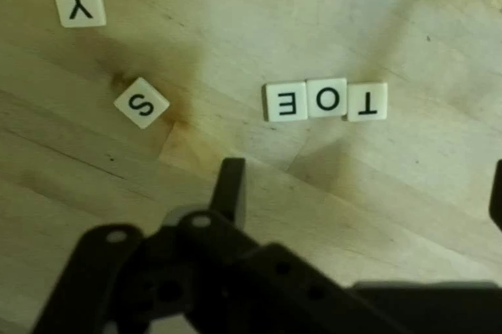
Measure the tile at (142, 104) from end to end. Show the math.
True size ≈ 1.9 cm
Opposite edges: (126, 89), (156, 117)
Size in the image = √((156 − 126)² + (117 − 89)²) = 41 px
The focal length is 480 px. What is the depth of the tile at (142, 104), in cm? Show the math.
Depth = focal length × true size / size in the image = 480 × 1.9 / 41 = 22.2 cm
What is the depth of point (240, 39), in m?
0.214
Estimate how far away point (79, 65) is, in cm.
21.6
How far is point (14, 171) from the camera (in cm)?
23.8
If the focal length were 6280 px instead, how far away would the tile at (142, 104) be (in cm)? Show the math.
Depth = focal length × true size / size in the image = 6280 × 1.9 / 41 = 291.0 cm
